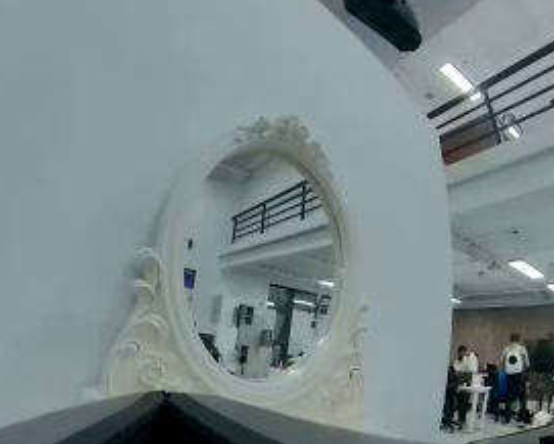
What's the depth of point (287, 11) in this frame? (in centimeters)
Answer: Around 109.4 cm
What's the length of the vector from point (338, 25) to point (201, 234)? (in centimeters)
Answer: Around 113.2 cm
If I drew a straight line from point (140, 326) to point (315, 273), how long would it be? (in centimeters)
Answer: Around 49.0 cm
Point (201, 234): more than 130 cm from the lens or not? Answer yes or no.
Answer: No
Of the two, point (301, 64) and point (315, 273), which is closest to the camera?
Answer: Point (315, 273)
What is the distance between the camera and point (140, 326)? (in centimeters)
Answer: Around 52.5 cm
Check whether point (338, 25) lies at a greater depth than point (393, 269). Answer yes or no.
Answer: Yes
